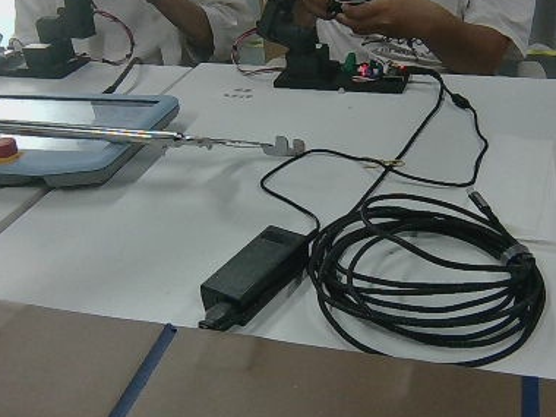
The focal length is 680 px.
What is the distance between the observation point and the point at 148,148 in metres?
0.887

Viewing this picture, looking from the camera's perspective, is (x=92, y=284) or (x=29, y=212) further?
(x=29, y=212)

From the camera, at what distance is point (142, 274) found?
0.662 meters

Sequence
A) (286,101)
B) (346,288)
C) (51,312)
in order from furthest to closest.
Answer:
(286,101) → (346,288) → (51,312)

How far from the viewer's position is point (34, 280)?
67.0 cm

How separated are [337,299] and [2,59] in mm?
856

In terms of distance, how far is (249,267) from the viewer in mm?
603

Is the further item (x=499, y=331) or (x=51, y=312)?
(x=499, y=331)

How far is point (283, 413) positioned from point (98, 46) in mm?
1004

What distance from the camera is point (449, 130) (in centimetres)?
86.2

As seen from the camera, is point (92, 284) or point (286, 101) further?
point (286, 101)

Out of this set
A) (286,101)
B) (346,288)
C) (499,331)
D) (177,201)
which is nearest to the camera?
(499,331)

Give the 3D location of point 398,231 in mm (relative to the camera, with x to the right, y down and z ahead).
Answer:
(119, 23, 664)

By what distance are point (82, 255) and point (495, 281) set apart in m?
0.402

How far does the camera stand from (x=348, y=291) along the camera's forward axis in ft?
1.909

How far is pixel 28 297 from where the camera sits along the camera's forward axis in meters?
0.648

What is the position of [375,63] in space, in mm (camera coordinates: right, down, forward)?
(148, -221, 1032)

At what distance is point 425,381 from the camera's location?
0.409 metres

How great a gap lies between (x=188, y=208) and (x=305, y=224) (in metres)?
0.136

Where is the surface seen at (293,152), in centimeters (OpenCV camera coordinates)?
(1.9, -6.8, 83.1)

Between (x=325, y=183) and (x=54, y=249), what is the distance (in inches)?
11.60

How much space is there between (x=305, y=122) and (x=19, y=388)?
1.864 ft

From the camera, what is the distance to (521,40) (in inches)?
52.65
